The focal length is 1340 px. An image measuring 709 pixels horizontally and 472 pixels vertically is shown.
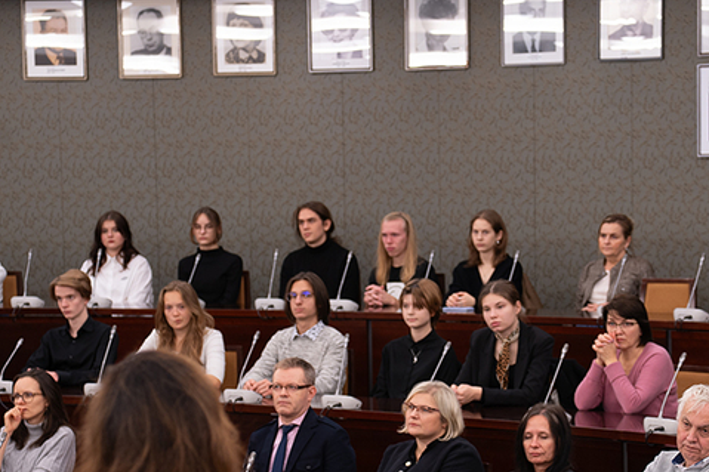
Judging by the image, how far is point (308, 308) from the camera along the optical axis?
21.5ft

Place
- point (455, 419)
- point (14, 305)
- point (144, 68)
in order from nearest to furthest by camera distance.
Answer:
point (455, 419)
point (14, 305)
point (144, 68)

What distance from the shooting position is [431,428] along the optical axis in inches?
180

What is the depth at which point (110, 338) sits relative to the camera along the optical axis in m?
7.02

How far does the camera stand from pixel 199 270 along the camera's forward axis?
8290 mm

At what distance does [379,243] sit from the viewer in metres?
8.35

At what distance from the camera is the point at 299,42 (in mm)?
9345

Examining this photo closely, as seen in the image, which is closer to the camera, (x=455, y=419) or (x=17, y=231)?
(x=455, y=419)

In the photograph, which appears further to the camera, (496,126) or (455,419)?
(496,126)

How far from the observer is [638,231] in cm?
848

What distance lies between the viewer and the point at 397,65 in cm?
914

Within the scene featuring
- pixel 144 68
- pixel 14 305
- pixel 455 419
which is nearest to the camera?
pixel 455 419

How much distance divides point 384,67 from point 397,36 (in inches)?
8.9

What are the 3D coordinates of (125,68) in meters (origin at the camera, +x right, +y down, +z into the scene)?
(-1.60, -1.17, 9.63)

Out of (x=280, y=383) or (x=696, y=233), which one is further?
(x=696, y=233)

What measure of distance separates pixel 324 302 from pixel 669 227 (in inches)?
109

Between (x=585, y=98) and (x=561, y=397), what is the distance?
303 cm

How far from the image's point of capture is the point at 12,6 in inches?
385

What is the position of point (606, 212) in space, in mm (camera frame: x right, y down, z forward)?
(1620, -155, 8539)

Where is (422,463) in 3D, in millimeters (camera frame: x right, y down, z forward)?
(233, 783, 4549)

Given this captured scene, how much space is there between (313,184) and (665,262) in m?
2.51

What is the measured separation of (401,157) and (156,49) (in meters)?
1.92

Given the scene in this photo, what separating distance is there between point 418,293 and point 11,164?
446 cm
